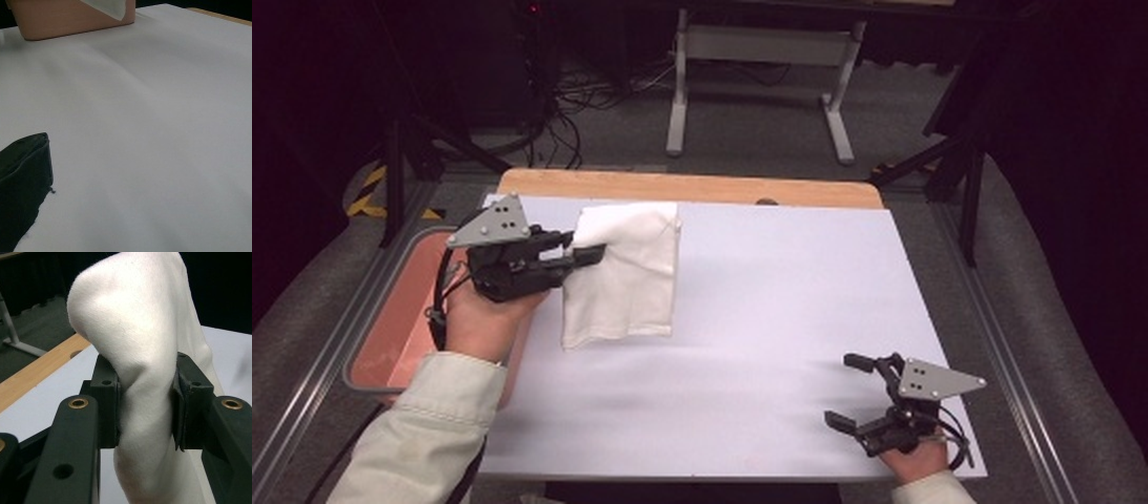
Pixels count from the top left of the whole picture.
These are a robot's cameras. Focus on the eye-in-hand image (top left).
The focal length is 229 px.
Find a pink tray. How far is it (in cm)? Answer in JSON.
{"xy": [70, 16], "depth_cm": 42.8}
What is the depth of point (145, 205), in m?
0.152
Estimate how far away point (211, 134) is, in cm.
20.7
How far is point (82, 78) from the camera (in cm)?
30.5
